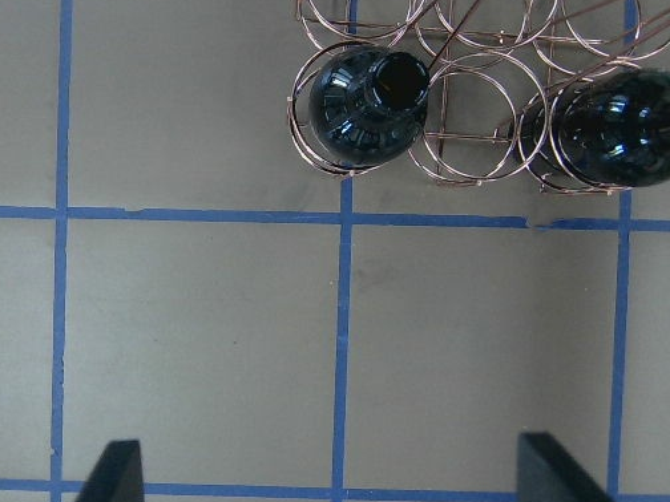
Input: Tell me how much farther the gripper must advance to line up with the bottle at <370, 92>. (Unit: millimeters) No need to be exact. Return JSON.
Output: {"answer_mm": 124}
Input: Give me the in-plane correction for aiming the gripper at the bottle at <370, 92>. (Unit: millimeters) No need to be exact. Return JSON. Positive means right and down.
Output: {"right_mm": 28, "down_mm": -107}
